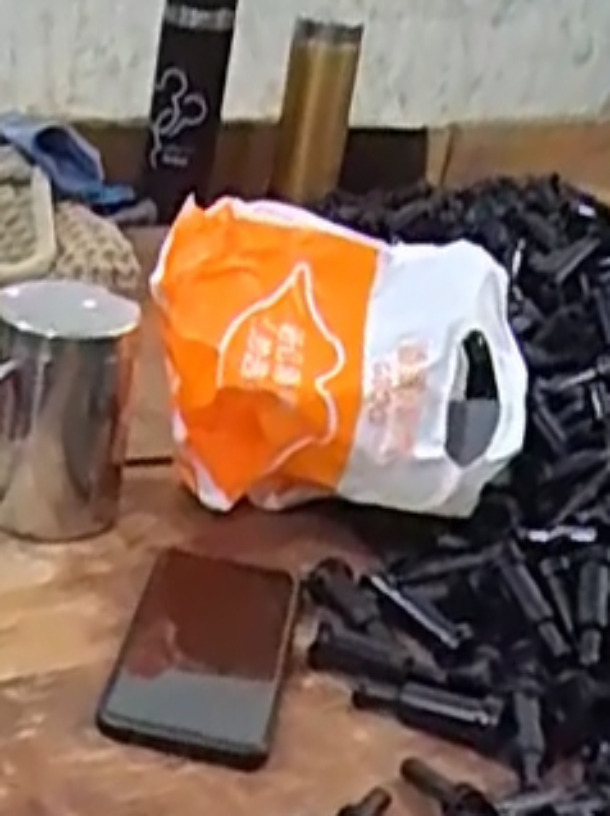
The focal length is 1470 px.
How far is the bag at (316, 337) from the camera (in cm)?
79.6
